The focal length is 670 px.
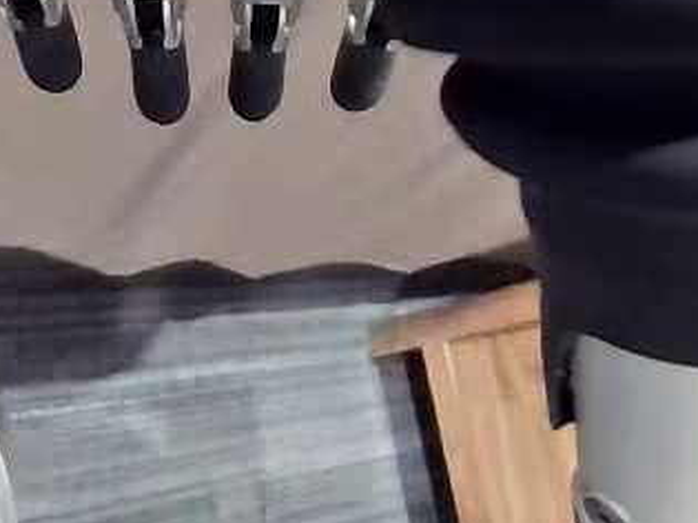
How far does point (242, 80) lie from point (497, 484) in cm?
66.8

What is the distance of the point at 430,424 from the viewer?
855 mm

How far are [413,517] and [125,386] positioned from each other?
0.37 meters

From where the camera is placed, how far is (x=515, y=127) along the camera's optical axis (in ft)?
0.22

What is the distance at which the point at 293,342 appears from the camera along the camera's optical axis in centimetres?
76.9

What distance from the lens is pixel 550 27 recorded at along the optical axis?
55 millimetres

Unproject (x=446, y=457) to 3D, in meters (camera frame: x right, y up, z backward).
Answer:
(0.115, -0.236, -0.853)

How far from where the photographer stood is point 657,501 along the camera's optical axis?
3.38 inches

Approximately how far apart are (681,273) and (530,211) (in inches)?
0.64

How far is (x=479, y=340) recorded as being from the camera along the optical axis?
774mm

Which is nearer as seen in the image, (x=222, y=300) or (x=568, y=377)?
(x=568, y=377)

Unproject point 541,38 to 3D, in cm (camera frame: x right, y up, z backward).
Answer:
(1.6, 1.8, -5.6)

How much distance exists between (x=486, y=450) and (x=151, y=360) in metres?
0.37

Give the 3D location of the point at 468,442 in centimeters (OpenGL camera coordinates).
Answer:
(13.0, -19.9, -78.3)

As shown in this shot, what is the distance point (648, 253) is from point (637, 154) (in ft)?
0.04

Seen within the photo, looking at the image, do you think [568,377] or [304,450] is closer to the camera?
[568,377]

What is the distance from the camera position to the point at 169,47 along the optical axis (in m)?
0.16

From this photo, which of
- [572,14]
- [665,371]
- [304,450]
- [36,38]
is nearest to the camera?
[572,14]

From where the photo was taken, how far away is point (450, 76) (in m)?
0.08

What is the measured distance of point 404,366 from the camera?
84.9 centimetres

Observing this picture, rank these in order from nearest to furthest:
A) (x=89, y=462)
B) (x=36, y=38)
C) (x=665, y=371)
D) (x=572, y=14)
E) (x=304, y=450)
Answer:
1. (x=572, y=14)
2. (x=665, y=371)
3. (x=36, y=38)
4. (x=89, y=462)
5. (x=304, y=450)

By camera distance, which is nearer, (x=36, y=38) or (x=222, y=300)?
(x=36, y=38)

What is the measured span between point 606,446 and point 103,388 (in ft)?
2.04
